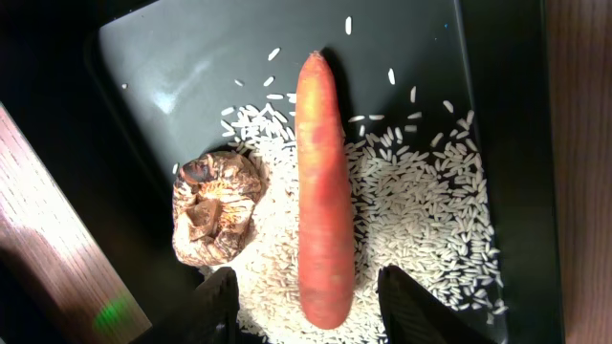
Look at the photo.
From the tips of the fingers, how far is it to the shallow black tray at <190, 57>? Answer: approx. 11.1 centimeters
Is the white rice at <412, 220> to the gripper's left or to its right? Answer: right
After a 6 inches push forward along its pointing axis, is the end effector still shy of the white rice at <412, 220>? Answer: no
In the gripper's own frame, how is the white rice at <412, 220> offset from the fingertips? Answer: right by 5.5 centimeters; down by 2.1 centimeters; forward by 6.4 centimeters
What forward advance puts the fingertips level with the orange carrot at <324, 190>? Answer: approx. 5.2 centimeters
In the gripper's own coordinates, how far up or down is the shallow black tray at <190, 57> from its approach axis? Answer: up by 5.7 centimeters
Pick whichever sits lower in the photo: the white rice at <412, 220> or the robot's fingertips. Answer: the robot's fingertips
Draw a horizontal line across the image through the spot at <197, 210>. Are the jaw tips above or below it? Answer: below
